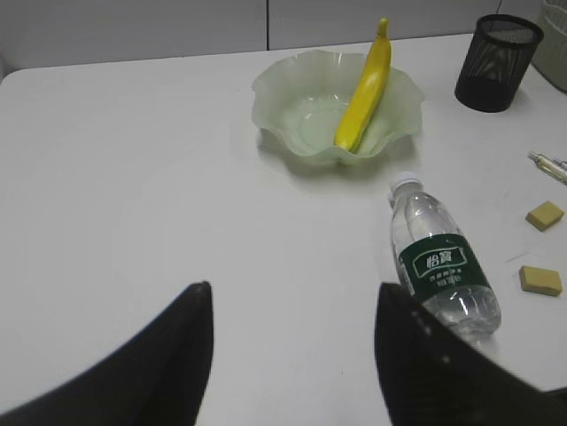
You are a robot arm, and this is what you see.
how far forward along the tool axis is the bottle at pixel (439,271) relative to the finger tips
I need it in cm. Leave out the unit.
Answer:
21.8
How far must you still advance to be level with the small yellow eraser at pixel (536,280)? I need it in cm. Leave out the unit.
Answer:
25.1
The small yellow eraser at pixel (536,280), left of the hand or right of it?
Answer:
right
right of the claw: the bottle at pixel (439,271)? True or false?
Answer:
True.
